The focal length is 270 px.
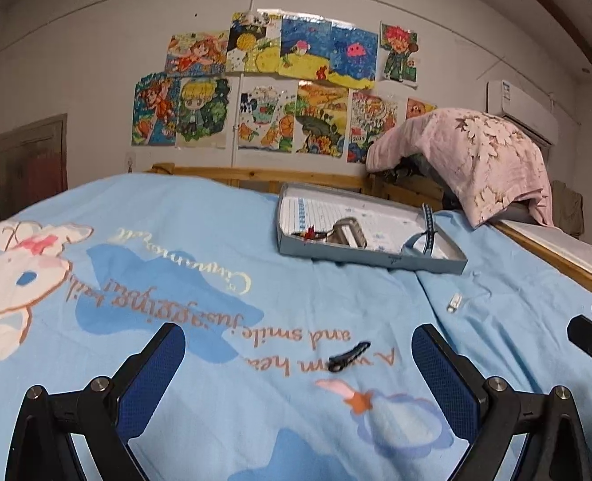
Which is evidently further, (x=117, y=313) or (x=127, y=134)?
(x=127, y=134)

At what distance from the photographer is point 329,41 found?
1.10 metres

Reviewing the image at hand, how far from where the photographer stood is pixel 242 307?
0.973 feet

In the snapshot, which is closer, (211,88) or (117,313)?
(117,313)

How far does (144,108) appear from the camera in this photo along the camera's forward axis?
1.09 m

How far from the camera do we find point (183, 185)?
1.515ft

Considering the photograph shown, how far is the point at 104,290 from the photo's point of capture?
206 mm

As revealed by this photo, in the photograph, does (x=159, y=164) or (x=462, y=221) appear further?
(x=159, y=164)

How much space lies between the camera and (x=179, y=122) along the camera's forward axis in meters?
1.15

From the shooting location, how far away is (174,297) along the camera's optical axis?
25.6cm

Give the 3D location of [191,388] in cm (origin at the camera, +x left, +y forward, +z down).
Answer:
(7.6, 16.7, 10.6)

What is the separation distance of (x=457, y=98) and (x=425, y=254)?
1.43 meters

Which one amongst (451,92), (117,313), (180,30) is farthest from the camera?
(451,92)

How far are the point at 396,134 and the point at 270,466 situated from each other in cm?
117.4

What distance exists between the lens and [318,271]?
39.4 centimetres

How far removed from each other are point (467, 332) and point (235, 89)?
129.6 centimetres

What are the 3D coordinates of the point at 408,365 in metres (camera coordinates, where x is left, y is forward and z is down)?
(-0.101, 0.212, 0.112)

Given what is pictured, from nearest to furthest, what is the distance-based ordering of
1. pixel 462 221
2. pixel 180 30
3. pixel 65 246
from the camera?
1. pixel 65 246
2. pixel 462 221
3. pixel 180 30

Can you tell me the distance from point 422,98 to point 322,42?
2.033 ft

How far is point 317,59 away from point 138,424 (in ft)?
4.72

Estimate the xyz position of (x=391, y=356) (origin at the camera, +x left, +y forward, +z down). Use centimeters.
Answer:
(-9.1, 23.3, 11.0)

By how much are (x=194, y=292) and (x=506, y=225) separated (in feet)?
2.47

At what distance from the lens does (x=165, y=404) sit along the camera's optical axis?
0.14 m
